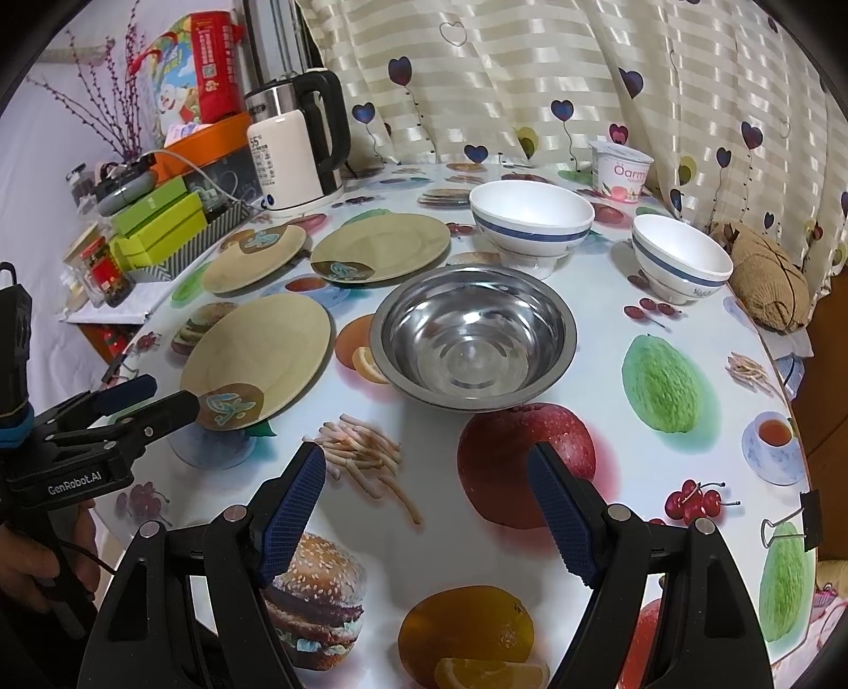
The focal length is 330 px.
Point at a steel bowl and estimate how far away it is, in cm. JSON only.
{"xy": [464, 338], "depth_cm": 23.6}
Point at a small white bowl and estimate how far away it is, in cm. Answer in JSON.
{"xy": [540, 228], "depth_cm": 21.9}
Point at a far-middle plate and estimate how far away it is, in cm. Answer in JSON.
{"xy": [392, 245], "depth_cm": 33.9}
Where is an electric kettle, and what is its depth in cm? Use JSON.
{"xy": [296, 161], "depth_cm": 41.6}
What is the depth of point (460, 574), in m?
0.138
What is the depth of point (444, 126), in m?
0.518
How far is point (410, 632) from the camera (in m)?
0.119
